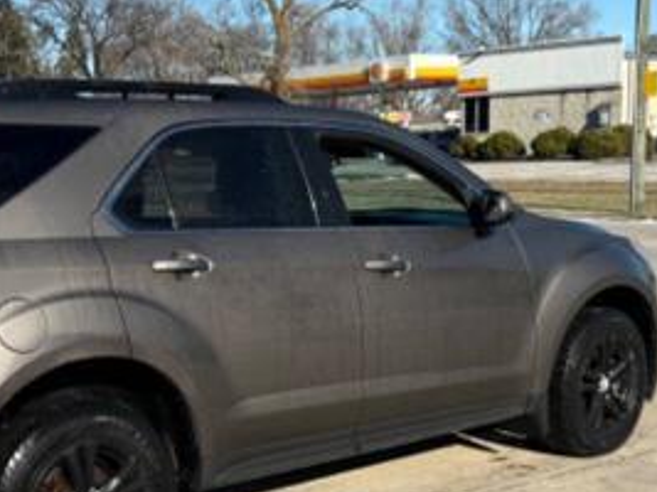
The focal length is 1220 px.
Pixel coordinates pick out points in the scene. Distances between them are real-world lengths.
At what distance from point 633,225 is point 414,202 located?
17.8m

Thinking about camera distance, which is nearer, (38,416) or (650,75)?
(38,416)

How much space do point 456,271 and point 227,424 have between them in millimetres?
1369

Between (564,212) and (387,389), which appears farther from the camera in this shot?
(564,212)

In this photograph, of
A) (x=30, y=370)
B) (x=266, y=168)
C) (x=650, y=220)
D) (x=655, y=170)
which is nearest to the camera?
(x=30, y=370)

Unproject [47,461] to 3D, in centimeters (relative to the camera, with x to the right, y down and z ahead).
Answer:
(-92, 70, 390)

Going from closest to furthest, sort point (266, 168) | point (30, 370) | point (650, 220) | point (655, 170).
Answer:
point (30, 370), point (266, 168), point (650, 220), point (655, 170)

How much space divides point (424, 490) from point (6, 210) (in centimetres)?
248

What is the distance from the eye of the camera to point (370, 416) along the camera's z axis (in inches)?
194

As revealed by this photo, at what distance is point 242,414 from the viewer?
14.6 ft

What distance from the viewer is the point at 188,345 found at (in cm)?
424

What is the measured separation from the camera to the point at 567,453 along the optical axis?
6.02m

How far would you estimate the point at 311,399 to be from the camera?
4690 mm

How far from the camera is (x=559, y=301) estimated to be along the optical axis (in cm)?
572

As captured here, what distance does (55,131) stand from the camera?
4.17 meters

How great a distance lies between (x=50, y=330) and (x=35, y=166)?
596 mm

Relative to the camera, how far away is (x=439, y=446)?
6.28 meters

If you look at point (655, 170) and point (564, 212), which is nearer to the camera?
point (564, 212)

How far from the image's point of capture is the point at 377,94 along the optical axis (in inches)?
2680

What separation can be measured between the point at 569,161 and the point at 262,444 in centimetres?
5223

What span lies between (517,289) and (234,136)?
1594 millimetres

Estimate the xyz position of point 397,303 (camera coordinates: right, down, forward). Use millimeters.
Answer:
(280, 240, 5006)

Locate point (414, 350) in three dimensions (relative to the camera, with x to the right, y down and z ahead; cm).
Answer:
(36, 44, 508)
